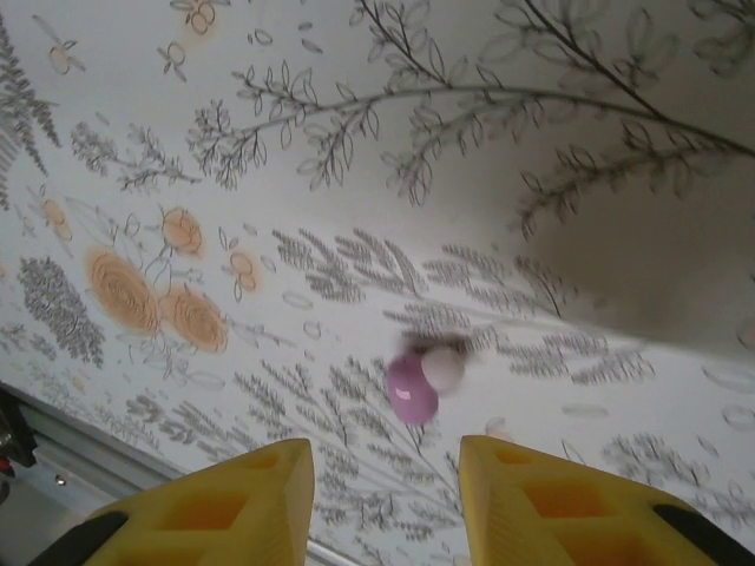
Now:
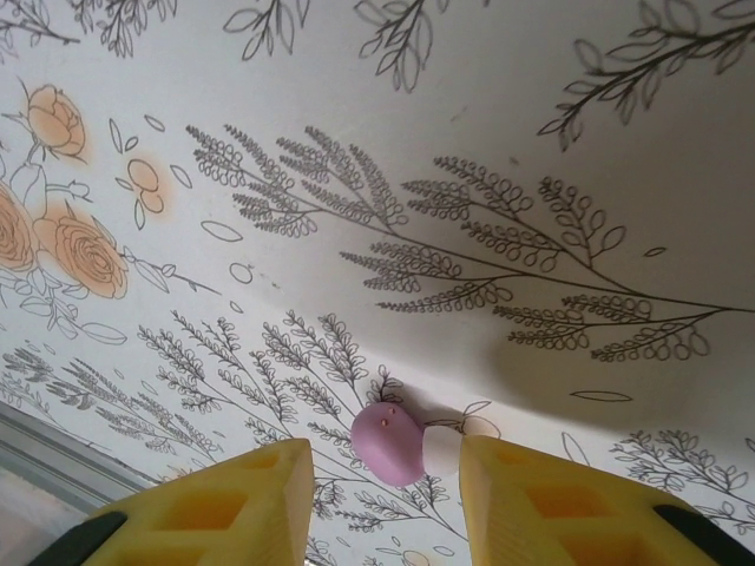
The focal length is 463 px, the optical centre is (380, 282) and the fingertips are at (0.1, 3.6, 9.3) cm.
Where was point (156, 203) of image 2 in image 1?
[250, 283]
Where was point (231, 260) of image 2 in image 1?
[305, 320]
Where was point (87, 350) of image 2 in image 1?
[193, 394]
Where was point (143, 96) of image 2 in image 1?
[243, 212]
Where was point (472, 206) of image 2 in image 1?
[471, 277]
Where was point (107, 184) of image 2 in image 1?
[215, 271]
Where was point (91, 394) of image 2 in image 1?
[194, 430]
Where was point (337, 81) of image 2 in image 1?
[373, 201]
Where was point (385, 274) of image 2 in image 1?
[416, 325]
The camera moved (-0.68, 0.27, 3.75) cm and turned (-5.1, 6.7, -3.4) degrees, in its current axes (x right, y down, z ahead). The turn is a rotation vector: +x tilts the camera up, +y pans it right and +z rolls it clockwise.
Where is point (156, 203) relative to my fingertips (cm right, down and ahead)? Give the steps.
Same point in image 1: (250, 283)
Lens distortion: small
With the camera's turn undone = (250, 283) rotated by (5.1, -6.7, 3.4) degrees = (190, 231)
Shift in x = 190 − 156 = 34 px
Pixels from centre = 190 − 380 = -190 px
Depth = (focal length × move right − pixels from centre × move ahead) ÷ shift = (463 × (-0.68) − (-190) × 3.75) ÷ 34 = (-314.84 − (-712.5)) ÷ 34 = 397.66 ÷ 34 = 11.7 cm
Right of the camera = (x − centre x) × depth ÷ focal length = (156 − 380) × 11.7 ÷ 463 = -5.7 cm
Down from the camera = (y − centre y) × depth ÷ focal length = (203 − 282) × 11.7 ÷ 463 = -2.0 cm
From the fingertips = (right, down, depth) − fingertips = (-5.7, -2.0, 11.7) − (0.1, 3.6, 9.3) = (-5.8, -5.6, 2.4) cm
If I closed now, would that point be between the fingertips? no
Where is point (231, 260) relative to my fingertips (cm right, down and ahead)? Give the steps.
Same point in image 1: (305, 320)
Lens distortion: small
With the camera's turn undone = (305, 320) rotated by (5.1, -6.7, 3.4) degrees = (247, 273)
Shift in x = 247 − 231 = 16 px
Pixels from centre = 247 − 380 = -133 px
Depth = (focal length × move right − pixels from centre × move ahead) ÷ shift = (463 × (-0.68) − (-133) × 3.75) ÷ 16 = (-314.84 − (-498.75)) ÷ 16 = 183.91 ÷ 16 = 11.5 cm
Right of the camera = (x − centre x) × depth ÷ focal length = (231 − 380) × 11.5 ÷ 463 = -3.7 cm
Down from the camera = (y − centre y) × depth ÷ focal length = (260 − 282) × 11.5 ÷ 463 = -0.5 cm
From the fingertips = (right, down, depth) − fingertips = (-3.7, -0.5, 11.5) − (0.1, 3.6, 9.3) = (-3.8, -4.1, 2.2) cm
If I closed now, would that point be between the fingertips? no
